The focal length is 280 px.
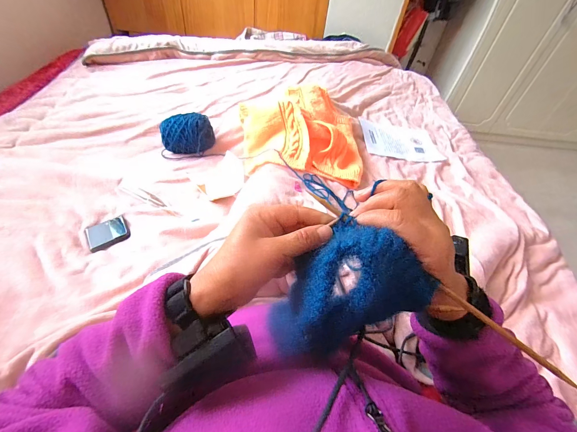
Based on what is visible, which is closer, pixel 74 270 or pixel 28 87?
pixel 74 270

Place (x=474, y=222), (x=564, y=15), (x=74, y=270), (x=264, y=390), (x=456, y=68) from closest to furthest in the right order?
(x=264, y=390) → (x=74, y=270) → (x=474, y=222) → (x=564, y=15) → (x=456, y=68)

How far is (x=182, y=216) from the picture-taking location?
708 millimetres

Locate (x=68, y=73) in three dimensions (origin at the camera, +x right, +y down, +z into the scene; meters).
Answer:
(-0.886, -0.573, 1.142)

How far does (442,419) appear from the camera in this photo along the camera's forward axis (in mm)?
215

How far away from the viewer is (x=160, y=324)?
22.3 centimetres

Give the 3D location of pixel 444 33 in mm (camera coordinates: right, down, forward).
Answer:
(1028, -1201, 1868)

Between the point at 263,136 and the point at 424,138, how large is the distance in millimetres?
615

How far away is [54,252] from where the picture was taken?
0.61 meters

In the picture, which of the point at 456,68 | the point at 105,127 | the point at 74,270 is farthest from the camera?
the point at 456,68

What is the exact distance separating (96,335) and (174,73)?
3.913ft

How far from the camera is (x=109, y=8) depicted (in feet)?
5.11

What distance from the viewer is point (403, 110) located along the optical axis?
47.76 inches

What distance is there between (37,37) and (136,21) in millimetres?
521

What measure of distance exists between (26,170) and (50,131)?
0.601 feet

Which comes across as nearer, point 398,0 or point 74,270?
point 74,270

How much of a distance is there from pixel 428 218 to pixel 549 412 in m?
0.24

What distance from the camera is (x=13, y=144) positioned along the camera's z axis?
2.651 ft

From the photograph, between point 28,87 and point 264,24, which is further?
point 264,24

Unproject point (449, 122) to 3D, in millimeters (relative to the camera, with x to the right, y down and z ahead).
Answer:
(677, -394, 1191)

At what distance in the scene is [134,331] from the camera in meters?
0.23

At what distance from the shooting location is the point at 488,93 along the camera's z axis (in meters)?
1.87

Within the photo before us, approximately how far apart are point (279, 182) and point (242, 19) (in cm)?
139.3
